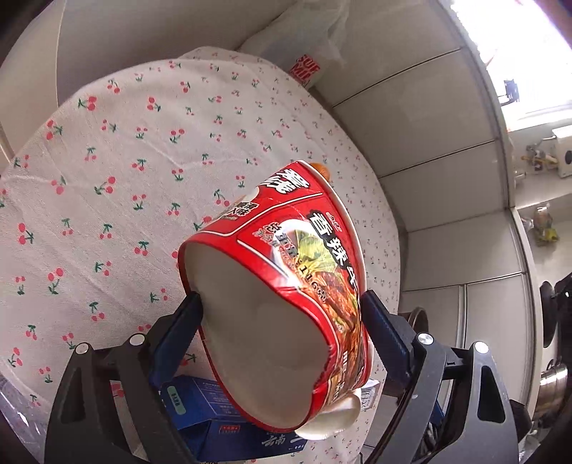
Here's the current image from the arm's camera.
<question>Camera-to-spot at (230, 196) range? (in centimeters) No need to be exact.</question>
<answer>Approx. 19 centimetres</answer>
<question>Tell me how much more distant the spot at (264, 173) is than the spot at (221, 265). (in centimeters) No need to be exact.</question>
<answer>Approx. 14 centimetres</answer>
<question>Compute the norm of the vector from the spot at (175, 304) to the spot at (264, 173). (in centimeters) No need to be exact.</question>
<answer>Approx. 15 centimetres</answer>
<question>Is the spot at (175, 304) more than 20 centimetres from where the picture was taken?</question>
<answer>No</answer>
<question>Next: depth of the spot at (405, 81) minus depth of the spot at (266, 261). (in centimeters) No need to be exact.</question>
<answer>Approx. 48 centimetres</answer>
<question>Camera-to-spot at (235, 417) range? (in centimeters) No need to be exact.</question>
<answer>Approx. 10 centimetres</answer>
<question>How much distance lies between the spot at (221, 265) and the spot at (405, 81), point to point? (in centimeters) No need to be exact.</question>
<answer>Approx. 88 centimetres</answer>
